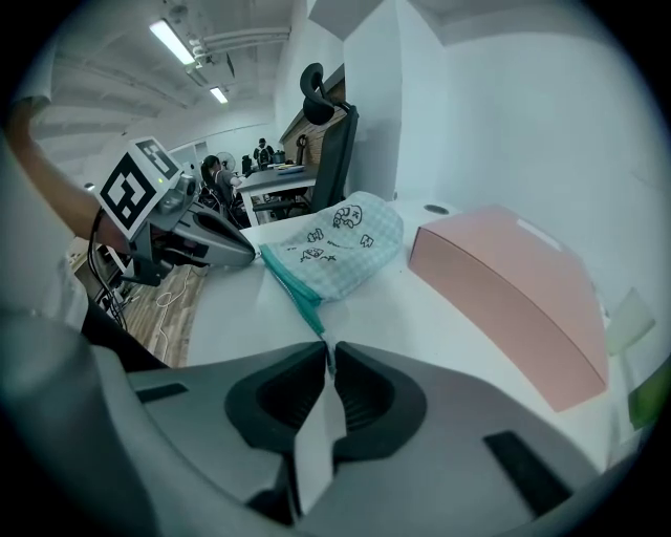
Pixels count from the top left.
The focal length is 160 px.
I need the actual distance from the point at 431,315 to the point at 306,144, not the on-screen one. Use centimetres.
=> 269.1
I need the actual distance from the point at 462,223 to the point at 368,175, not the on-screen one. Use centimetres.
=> 56.2
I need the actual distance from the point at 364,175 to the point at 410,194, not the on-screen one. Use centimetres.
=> 23.9
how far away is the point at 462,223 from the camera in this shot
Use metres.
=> 0.166
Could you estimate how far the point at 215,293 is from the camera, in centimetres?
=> 16.9
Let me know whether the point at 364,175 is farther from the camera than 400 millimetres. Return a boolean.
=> True
